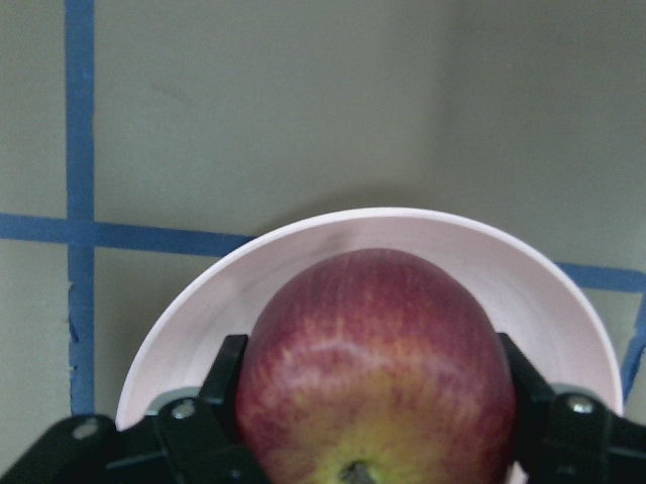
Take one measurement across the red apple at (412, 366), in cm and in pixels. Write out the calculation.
Physical size ~ 6.7 cm
Opposite edges: (242, 366), (507, 366)
Size in pixels = 507 - 242 = 265 px
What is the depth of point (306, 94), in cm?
17.4
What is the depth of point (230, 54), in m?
0.169
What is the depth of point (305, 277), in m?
0.136
